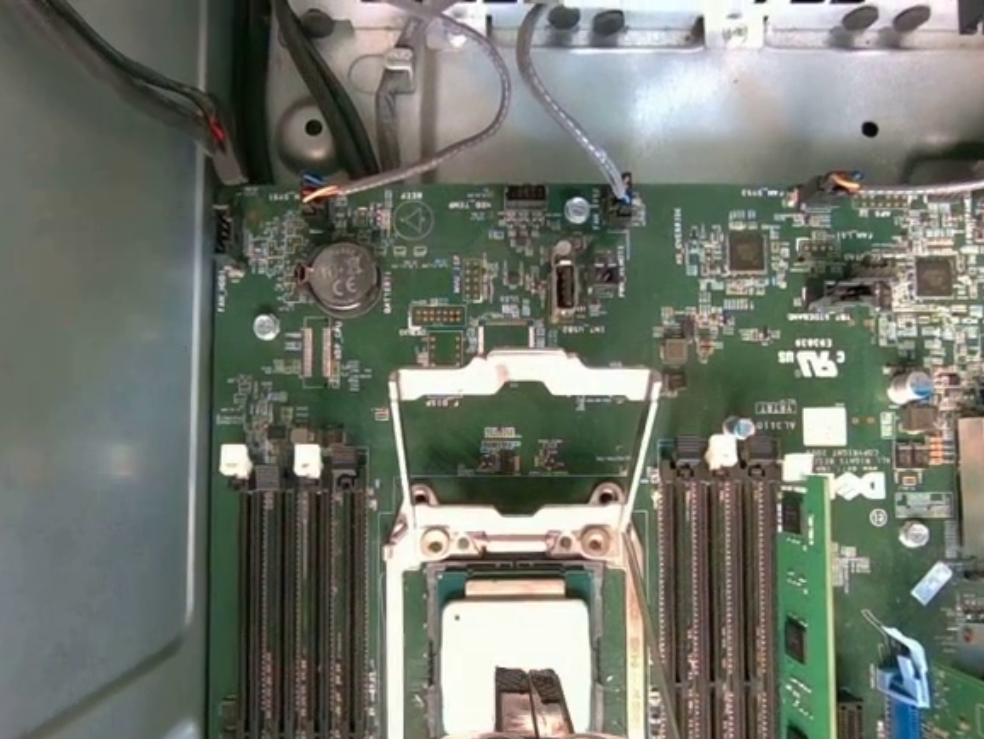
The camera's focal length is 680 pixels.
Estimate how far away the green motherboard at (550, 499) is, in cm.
20.5
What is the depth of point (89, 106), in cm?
14.5
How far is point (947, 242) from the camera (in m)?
0.206
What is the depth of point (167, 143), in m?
0.181
